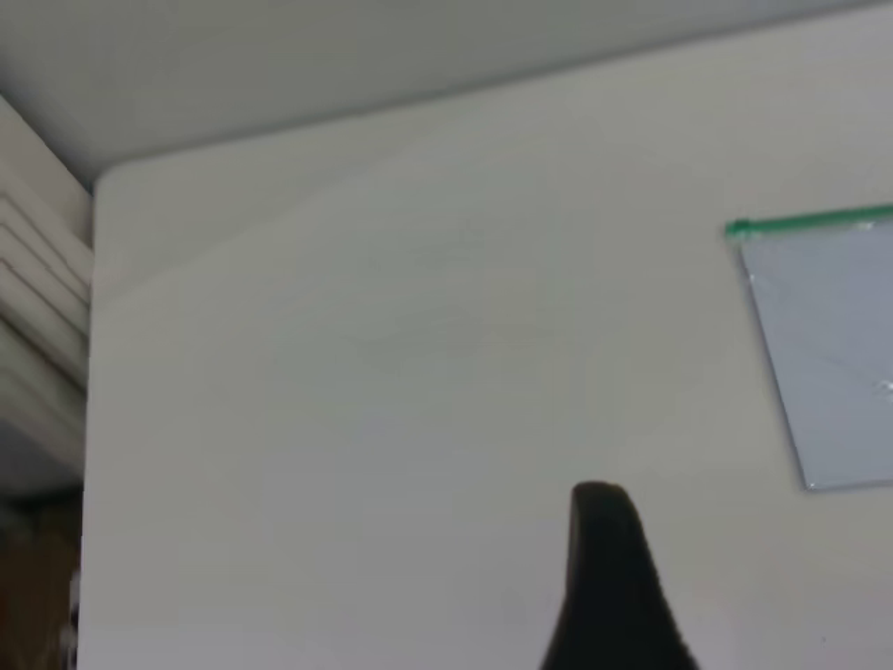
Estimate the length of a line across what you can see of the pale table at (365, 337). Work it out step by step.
Physical size: about 56.0 cm
Edges: (92, 337), (759, 337)
Size in the image = 759 - 92 = 667 px
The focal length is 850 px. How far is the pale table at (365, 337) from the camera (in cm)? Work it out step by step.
Depth = focal length * physical size / size in the image = 850 * 56.0 / 667 = 71.4 cm
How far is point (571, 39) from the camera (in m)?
0.809
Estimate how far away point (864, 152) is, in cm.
74.0
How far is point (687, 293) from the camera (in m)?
0.700
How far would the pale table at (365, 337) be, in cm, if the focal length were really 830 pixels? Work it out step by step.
Depth = focal length * physical size / size in the image = 830 * 56.0 / 667 = 69.7 cm
